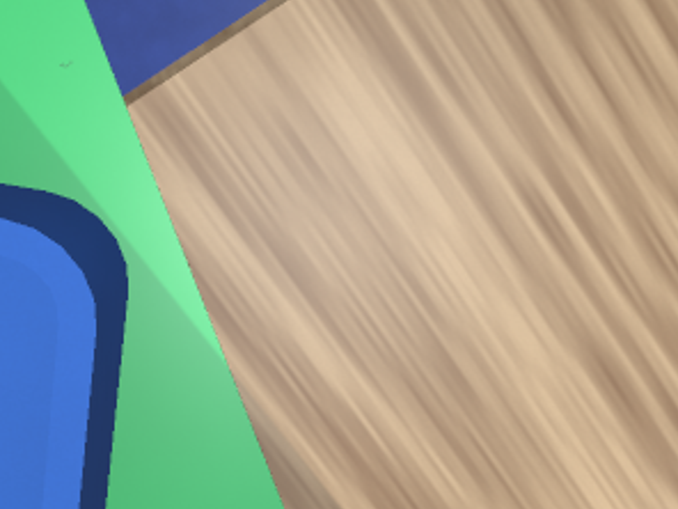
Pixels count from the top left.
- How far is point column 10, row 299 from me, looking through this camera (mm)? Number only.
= 194
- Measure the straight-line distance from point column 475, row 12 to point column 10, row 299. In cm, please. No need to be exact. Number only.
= 10
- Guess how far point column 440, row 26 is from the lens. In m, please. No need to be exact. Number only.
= 0.17
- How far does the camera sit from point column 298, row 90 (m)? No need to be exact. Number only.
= 0.18
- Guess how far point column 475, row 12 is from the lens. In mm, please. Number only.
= 171
